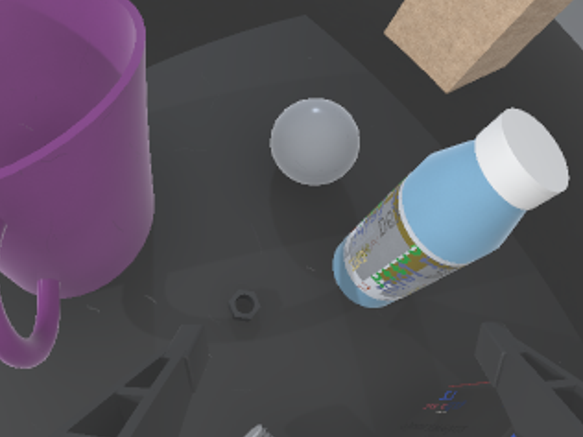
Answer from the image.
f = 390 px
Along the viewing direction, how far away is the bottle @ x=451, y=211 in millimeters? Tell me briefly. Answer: Close to 118 millimeters.
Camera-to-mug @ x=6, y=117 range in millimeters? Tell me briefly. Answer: The mug @ x=6, y=117 sits about 145 millimeters away.
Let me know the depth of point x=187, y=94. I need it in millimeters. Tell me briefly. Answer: Point x=187, y=94 sits about 225 millimeters away.
